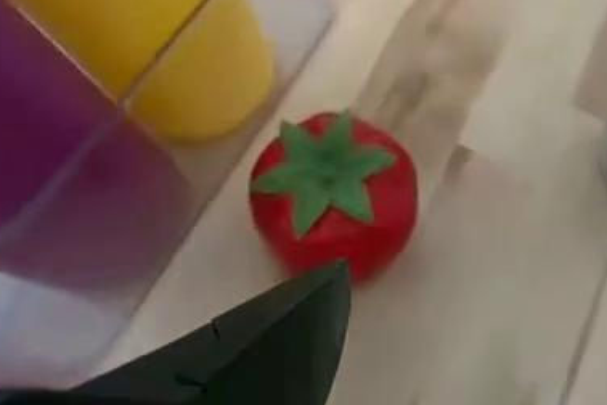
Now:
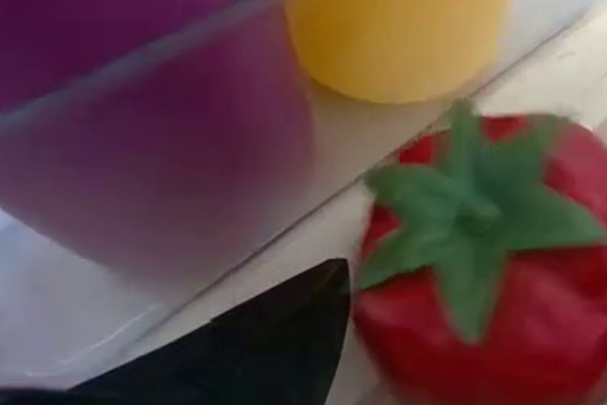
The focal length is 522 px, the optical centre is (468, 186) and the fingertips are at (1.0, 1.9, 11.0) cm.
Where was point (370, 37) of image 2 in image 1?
[182, 105]
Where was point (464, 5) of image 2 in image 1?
[231, 62]
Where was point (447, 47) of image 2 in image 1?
[235, 87]
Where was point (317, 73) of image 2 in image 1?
[166, 134]
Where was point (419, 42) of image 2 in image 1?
[215, 93]
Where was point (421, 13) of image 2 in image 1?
[206, 79]
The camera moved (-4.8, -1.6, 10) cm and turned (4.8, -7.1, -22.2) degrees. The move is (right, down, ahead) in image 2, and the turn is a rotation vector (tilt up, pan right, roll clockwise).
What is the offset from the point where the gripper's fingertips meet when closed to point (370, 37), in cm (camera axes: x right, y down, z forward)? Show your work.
Match in image 1: (182, 105)
Lens distortion: small
With the camera's turn undone = (182, 105) rotated by (-4.8, 7.1, 22.2) degrees = (303, 68)
Shift in x = 303 - 370 = -67 px
Pixels from centre = 303 - 468 = -165 px
Depth = (focal length * move right - pixels from centre * move ahead) / shift = (522 * (-4.8) - (-165) * 10) / (-67) = (-2505.6 - (-1650)) / (-67) = -855.6 / (-67) = 12.8 cm
Right of the camera = (x - centre x) * depth / focal length = (370 - 468) * 12.8 / 522 = -2.4 cm
Down from the camera = (y - centre y) * depth / focal length = (37 - 186) * 12.8 / 522 = -3.7 cm
Offset = (right, down, depth) - fingertips = (-2.4, -3.7, 12.8) - (1.0, 1.9, 11.0) = (-3.4, -5.6, 1.8) cm
Between the fingers? no
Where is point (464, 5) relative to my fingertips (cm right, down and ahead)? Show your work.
Match in image 1: (231, 62)
Lens distortion: small
With the camera's turn undone = (231, 62) rotated by (-4.8, 7.1, 22.2) degrees = (359, 47)
Shift in x = 359 - 464 = -105 px
Pixels from centre = 359 - 468 = -109 px
Depth = (focal length * move right - pixels from centre * move ahead) / shift = (522 * (-4.8) - (-109) * 10) / (-105) = (-2505.6 - (-1090)) / (-105) = -1415.6 / (-105) = 13.5 cm
Right of the camera = (x - centre x) * depth / focal length = (464 - 468) * 13.5 / 522 = -0.1 cm
Down from the camera = (y - centre y) * depth / focal length = (5 - 186) * 13.5 / 522 = -4.7 cm
Offset = (right, down, depth) - fingertips = (-0.1, -4.7, 13.5) - (1.0, 1.9, 11.0) = (-1.1, -6.6, 2.5) cm
Between the fingers? no
